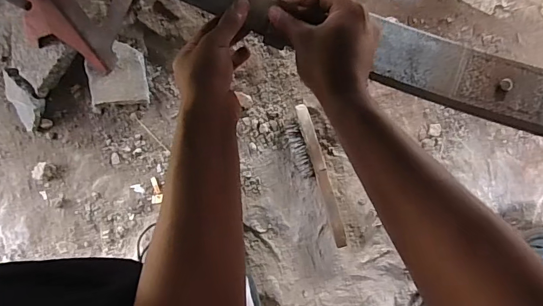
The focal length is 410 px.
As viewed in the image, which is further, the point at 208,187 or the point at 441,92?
the point at 441,92

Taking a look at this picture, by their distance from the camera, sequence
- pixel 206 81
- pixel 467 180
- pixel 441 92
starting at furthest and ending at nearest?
pixel 467 180 → pixel 441 92 → pixel 206 81

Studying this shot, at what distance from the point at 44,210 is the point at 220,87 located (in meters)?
0.53

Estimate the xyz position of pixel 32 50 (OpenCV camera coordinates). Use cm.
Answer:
(-41.8, -17.9, 71.5)

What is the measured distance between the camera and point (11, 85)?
0.74 metres

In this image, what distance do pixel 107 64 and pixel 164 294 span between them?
0.51m

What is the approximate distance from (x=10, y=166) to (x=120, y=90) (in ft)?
0.88

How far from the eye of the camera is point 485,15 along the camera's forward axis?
706 millimetres

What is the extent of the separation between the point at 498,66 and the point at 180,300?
409 mm

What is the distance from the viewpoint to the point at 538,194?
65.2 cm

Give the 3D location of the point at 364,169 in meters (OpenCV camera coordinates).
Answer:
(0.082, 0.014, 0.358)

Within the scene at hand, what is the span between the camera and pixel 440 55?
45.8 centimetres

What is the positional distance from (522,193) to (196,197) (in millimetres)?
564

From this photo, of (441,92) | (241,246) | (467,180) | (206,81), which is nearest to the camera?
(241,246)

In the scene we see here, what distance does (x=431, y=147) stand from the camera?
2.261 ft

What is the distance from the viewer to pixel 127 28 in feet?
2.42

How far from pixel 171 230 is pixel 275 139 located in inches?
15.60

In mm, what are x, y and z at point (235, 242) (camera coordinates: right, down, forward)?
(-31, 76, 347)

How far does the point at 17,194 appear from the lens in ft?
2.48

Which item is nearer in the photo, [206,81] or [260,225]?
[206,81]

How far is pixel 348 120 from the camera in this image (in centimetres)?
36.3

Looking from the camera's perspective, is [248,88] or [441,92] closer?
[441,92]

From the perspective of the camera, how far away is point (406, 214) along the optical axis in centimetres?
33.2
